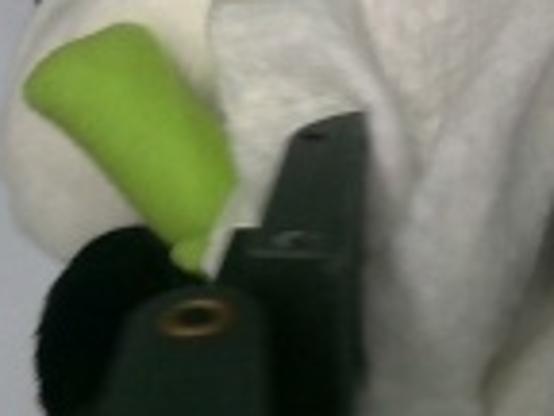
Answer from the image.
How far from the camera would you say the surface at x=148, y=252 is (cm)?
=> 12.1 centimetres
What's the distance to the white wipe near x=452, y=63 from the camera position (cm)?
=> 10.1 centimetres
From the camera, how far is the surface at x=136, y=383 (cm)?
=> 6.4 centimetres
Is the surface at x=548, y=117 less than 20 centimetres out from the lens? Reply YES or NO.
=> YES
